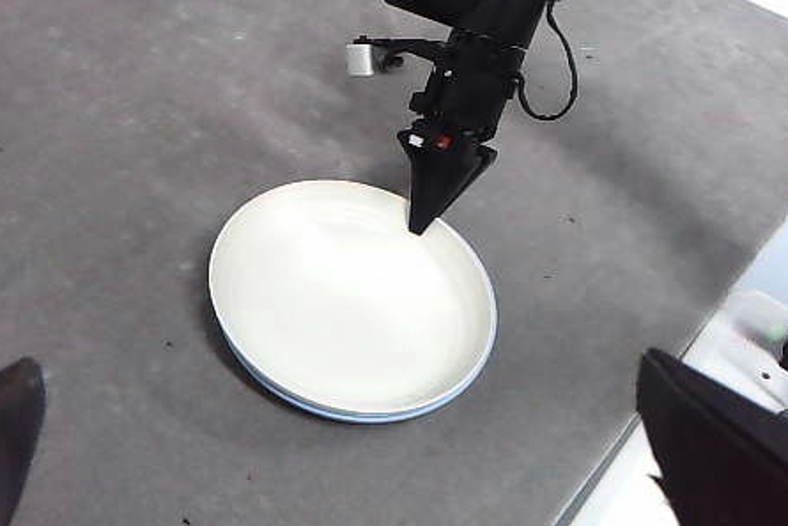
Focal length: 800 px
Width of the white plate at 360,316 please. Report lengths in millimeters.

About 198 mm across.

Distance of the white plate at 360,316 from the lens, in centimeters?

Roughly 57.5 cm from the viewpoint.

